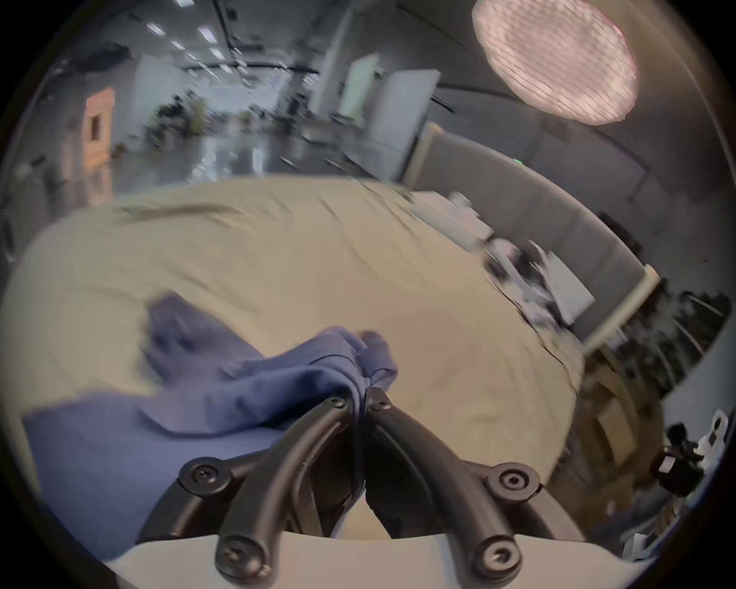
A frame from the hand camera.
[request] Which is the more faraway one, pixel column 368, row 138 or pixel column 550, row 345? Use a full sentence.
[reply] In terms of distance to the camera, between pixel column 368, row 138 and pixel column 550, row 345 the larger belongs to pixel column 368, row 138.
[request] So how far is pixel column 288, row 273 from pixel column 322, row 168? Use a full sentence.
[reply] Pixel column 288, row 273 and pixel column 322, row 168 are 122.5 in apart.
[request] How far is pixel column 356, row 137 beyond pixel column 288, row 273 as seen from the camera? Use a full sentence.
[reply] Seen from the camera, pixel column 356, row 137 lies further off than pixel column 288, row 273 by about 115.1 in.
[request] What's the camera depth reading for pixel column 247, row 356? Tell me briefly.
[reply] The depth of pixel column 247, row 356 is 8.3 in.
